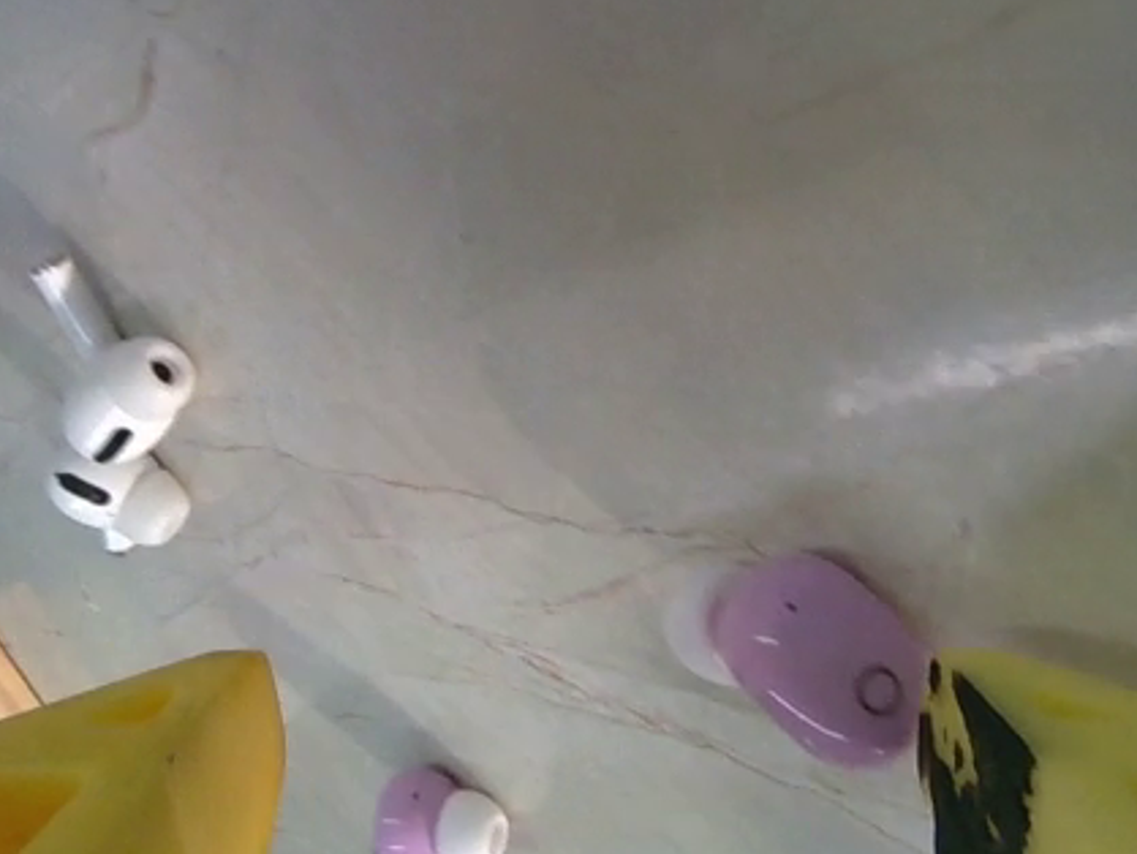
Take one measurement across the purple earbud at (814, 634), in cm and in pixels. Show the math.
Real span ≈ 1.5 cm
Endpoints: (764, 709), (856, 574)
Span in pixels = sqrt((856 - 764)^2 + (709 - 574)^2) = 163 px
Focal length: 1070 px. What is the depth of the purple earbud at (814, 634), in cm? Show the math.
Depth = focal length * real span / span in pixels = 1070 * 1.5 / 163 = 9.8 cm
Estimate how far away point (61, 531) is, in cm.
23.2
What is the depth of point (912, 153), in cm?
7.9
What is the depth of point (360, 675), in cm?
18.0
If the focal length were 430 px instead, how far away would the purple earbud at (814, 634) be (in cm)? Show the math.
Depth = focal length * real span / span in pixels = 430 * 1.5 / 163 = 4.0 cm
